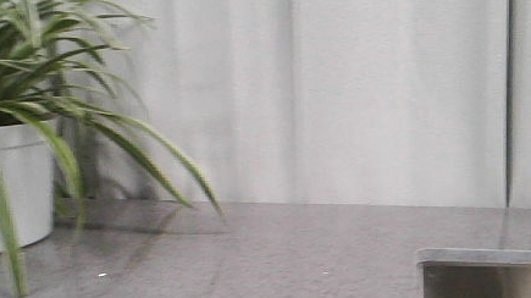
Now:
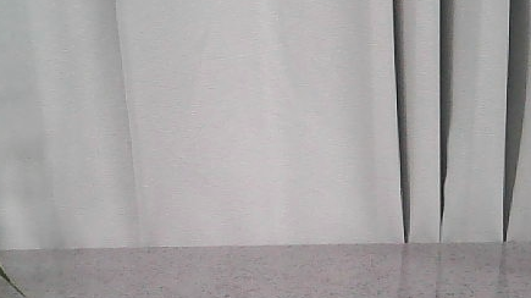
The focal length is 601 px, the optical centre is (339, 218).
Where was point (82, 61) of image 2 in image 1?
[264, 59]
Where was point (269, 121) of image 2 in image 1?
[400, 106]
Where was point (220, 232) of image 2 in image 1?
[357, 194]
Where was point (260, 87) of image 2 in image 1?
[396, 79]
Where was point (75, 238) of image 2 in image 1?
[248, 194]
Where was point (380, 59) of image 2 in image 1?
[493, 57]
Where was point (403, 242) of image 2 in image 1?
[505, 207]
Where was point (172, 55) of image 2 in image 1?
[331, 54]
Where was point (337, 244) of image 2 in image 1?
[450, 207]
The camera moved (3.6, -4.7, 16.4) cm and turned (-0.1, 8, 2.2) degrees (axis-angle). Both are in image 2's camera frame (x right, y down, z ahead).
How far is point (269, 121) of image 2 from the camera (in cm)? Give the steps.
In image 1: (400, 106)
Lens distortion: small
With the camera's turn undone = (400, 106) rotated by (0.1, -8, -2.2) degrees = (312, 105)
Parallax in x = 312 - 269 = 43 px
Pixels from centre = 312 - 339 = -27 px
Depth = (focal length × move right - pixels from centre × move ahead) / parallax = (601 × 3.6 - (-27) × 16.4) / 43 = (2163.6 - (-442.8)) / 43 = 2606.4 / 43 = 60.6 cm
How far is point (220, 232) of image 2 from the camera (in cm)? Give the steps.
In image 1: (357, 194)
Lens distortion: small
With the camera's turn undone = (357, 194) rotated by (0.1, -8, -2.2) degrees = (272, 194)
Parallax in x = 272 - 220 = 52 px
Pixels from centre = 272 - 339 = -67 px
Depth = (focal length × move right - pixels from centre × move ahead) / parallax = (601 × 3.6 - (-67) × 16.4) / 52 = (2163.6 - (-1098.8)) / 52 = 3262.4 / 52 = 62.7 cm
